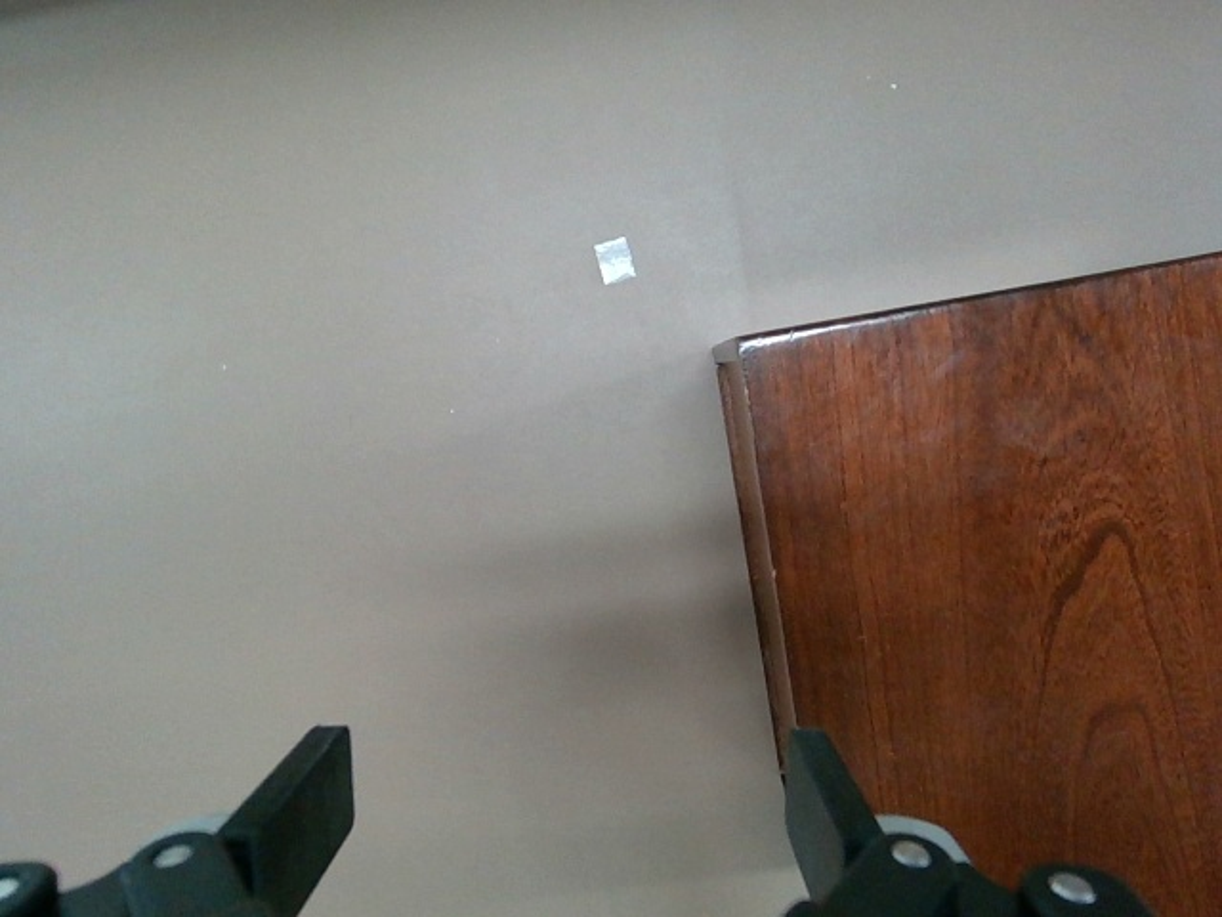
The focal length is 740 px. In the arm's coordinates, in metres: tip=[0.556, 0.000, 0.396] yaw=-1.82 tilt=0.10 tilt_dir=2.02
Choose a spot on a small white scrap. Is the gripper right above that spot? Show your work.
Small white scrap: pixel (613, 253)
Spot straight below the gripper: (644, 468)
Error right in the picture: about -0.021 m
Error up in the picture: about 0.158 m
Picture right, in the arm's axes = (cos(yaw), sin(yaw)) = (cos(-1.82), sin(-1.82)) = (-0.247, -0.969)
Picture up, in the arm's axes = (-sin(yaw), cos(yaw)) = (0.969, -0.247)
Move = error right * picture right + error up * picture up = -0.021 * (-0.247, -0.969) + 0.158 * (0.969, -0.247) = (0.158, -0.019) m
New position = tip + move = (0.556, 0.000) + (0.158, -0.019) = (0.714, -0.019) m
Length of the move = sqrt(0.158^2 + (-0.019)^2) = 0.159 m
Lined up (within 0.02 m)? 0.159 >= 0.02, so no
